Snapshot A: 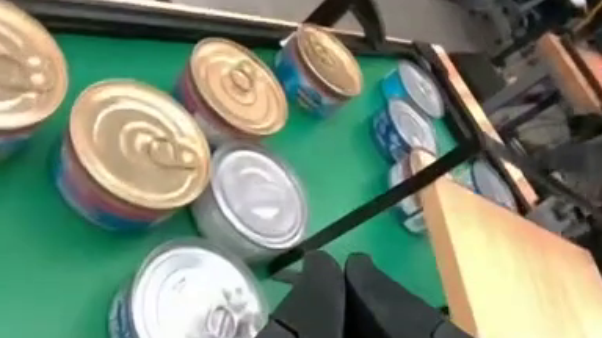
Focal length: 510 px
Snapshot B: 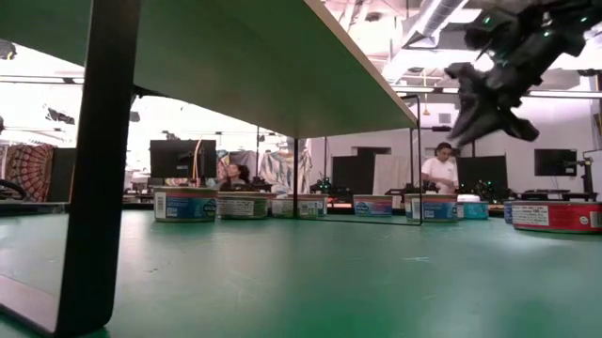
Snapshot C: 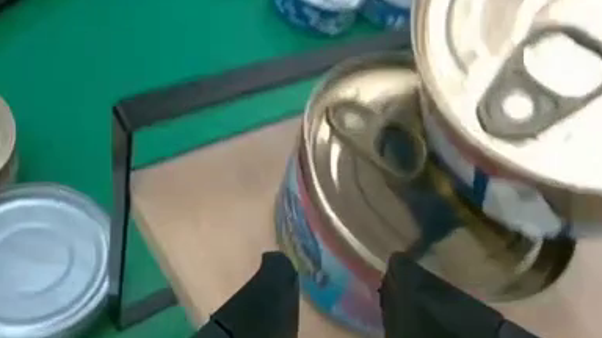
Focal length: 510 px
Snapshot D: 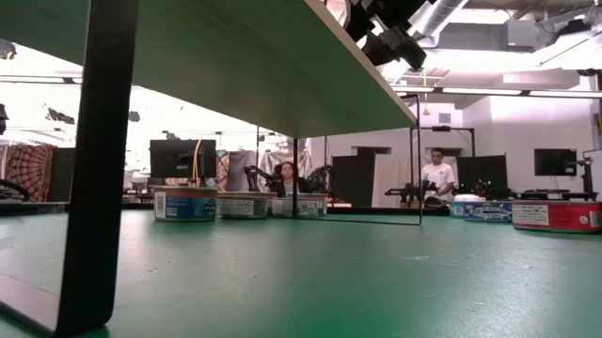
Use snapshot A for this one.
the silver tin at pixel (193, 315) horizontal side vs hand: left
